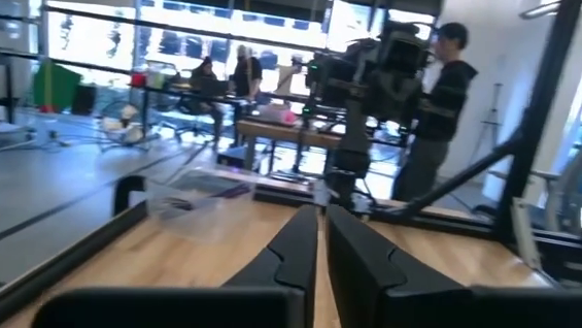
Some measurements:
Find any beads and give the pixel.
I'd need a view that shows the beads, and this one doesn't.
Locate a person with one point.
(436,105)
